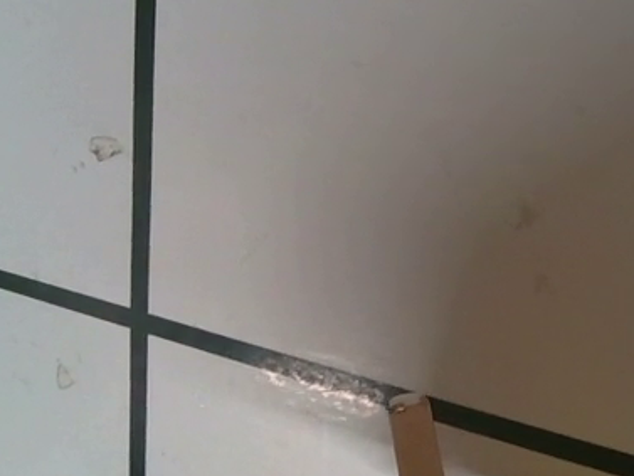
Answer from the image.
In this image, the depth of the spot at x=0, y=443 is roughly 14.8 cm.
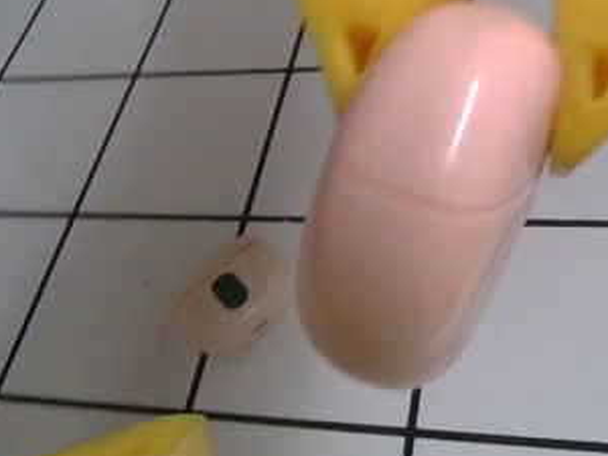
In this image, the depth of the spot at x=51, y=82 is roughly 51.6 cm.
